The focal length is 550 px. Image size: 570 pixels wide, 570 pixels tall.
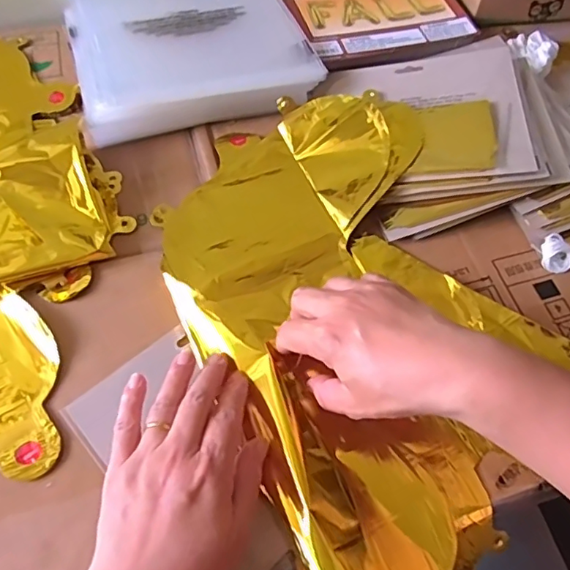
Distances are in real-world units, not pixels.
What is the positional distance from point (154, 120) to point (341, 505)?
14.44 inches

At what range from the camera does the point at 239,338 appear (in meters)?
0.399

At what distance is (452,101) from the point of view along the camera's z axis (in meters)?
0.497

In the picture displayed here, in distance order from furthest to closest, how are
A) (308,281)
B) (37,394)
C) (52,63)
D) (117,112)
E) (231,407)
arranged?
(52,63)
(117,112)
(308,281)
(37,394)
(231,407)

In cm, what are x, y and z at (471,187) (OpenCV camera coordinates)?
(15.8, -8.2, 45.7)

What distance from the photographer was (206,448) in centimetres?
32.6

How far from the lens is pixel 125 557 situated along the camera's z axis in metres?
0.293

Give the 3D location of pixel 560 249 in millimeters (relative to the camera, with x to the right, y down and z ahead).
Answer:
(231, -30, 452)

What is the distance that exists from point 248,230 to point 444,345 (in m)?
0.210

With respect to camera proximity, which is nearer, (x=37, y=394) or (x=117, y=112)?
(x=37, y=394)

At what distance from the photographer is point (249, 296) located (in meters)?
0.429

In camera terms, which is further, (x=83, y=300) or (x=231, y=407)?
(x=83, y=300)

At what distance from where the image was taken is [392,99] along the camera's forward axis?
52.6cm

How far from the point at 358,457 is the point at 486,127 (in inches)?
11.88

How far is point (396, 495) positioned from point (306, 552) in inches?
2.86

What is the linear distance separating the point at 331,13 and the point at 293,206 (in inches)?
10.62

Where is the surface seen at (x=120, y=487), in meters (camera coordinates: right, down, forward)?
(-0.093, 0.114, 0.323)

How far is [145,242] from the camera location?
45.7 cm

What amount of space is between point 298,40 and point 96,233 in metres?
0.290

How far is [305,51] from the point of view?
0.552m

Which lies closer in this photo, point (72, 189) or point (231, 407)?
point (231, 407)

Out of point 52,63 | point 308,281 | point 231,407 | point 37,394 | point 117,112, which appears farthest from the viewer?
point 52,63

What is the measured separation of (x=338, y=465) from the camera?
1.195ft
